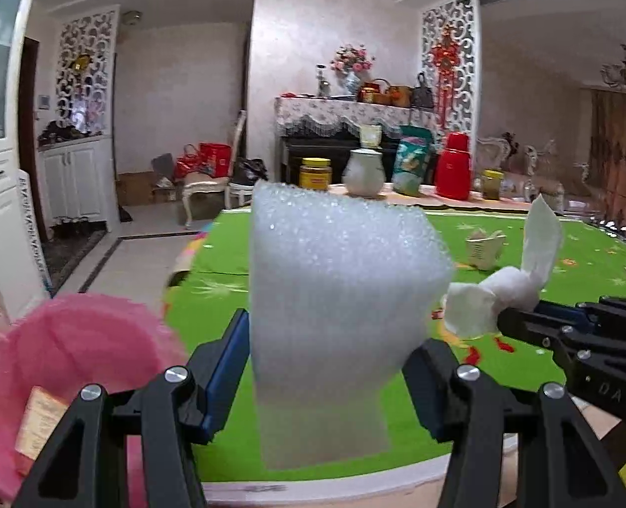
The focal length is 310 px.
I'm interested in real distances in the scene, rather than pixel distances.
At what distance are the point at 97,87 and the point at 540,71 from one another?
5784mm

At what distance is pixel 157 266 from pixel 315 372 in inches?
90.86

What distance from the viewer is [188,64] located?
314.1cm

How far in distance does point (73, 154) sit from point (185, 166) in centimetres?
140.1

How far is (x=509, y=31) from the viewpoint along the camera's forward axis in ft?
8.372

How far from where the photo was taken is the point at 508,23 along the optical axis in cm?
234.3

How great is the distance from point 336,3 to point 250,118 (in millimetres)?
1513

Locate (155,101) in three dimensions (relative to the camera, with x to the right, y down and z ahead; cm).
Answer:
(-206.3, -193.9, 324.9)

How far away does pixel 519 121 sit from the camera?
3.246m

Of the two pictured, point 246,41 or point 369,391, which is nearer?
point 369,391

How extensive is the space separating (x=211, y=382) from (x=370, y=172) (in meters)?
0.863

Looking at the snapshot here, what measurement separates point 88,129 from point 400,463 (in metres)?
3.587

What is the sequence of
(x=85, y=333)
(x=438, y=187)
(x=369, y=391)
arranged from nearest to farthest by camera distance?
(x=369, y=391) → (x=85, y=333) → (x=438, y=187)

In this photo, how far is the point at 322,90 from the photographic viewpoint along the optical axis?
2.596 metres

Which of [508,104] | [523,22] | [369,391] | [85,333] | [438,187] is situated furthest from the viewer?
[508,104]

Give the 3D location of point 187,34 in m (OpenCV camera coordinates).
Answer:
(-1.662, -2.800, 2.961)

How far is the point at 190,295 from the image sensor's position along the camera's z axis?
0.381 meters

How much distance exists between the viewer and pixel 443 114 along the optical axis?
2562 millimetres

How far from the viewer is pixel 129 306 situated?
26.1cm

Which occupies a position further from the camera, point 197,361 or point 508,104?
point 508,104

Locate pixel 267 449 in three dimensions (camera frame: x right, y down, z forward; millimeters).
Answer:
(-20, 83, 110)

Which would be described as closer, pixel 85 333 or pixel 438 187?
pixel 85 333

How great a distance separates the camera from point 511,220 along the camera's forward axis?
0.782 metres
